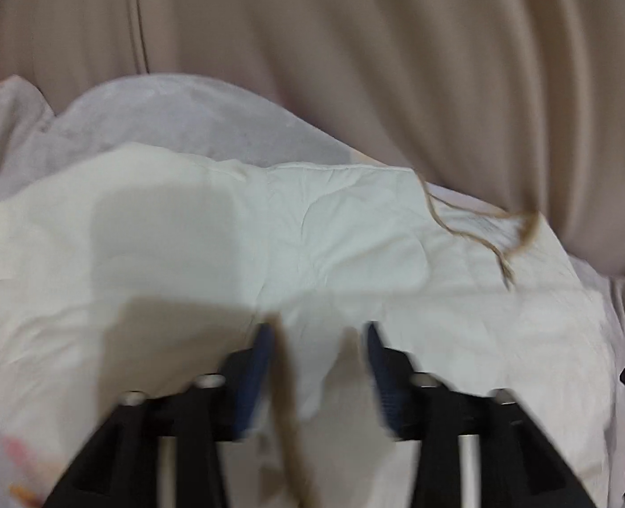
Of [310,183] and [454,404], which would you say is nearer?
[454,404]

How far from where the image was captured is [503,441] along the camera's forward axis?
0.044m

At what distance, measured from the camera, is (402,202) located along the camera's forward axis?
0.206m

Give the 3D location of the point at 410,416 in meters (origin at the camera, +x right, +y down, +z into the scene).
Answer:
(0.028, 0.046, 0.064)

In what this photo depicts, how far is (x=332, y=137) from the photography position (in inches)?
10.50

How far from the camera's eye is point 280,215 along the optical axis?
6.57 inches

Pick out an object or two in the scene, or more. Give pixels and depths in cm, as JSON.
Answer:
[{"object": "quilted cream-white garment", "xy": [340, 244], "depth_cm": 16.9}, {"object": "plain beige fabric backdrop", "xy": [362, 57], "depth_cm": 19.4}]

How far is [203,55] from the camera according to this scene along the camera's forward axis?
0.693 ft

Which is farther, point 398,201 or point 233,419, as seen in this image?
point 398,201

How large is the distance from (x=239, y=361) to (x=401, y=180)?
19.7 cm

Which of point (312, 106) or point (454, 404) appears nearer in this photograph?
point (454, 404)

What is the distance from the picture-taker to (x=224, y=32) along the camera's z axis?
7.49 inches

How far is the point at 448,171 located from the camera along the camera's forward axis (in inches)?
10.45

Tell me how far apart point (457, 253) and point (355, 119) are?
16.0 centimetres

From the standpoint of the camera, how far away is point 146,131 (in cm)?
18.7

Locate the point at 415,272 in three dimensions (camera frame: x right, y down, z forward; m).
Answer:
(0.068, 0.012, 0.173)

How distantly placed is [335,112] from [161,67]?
0.204 metres

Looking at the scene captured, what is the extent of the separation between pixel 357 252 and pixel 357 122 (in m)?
0.154
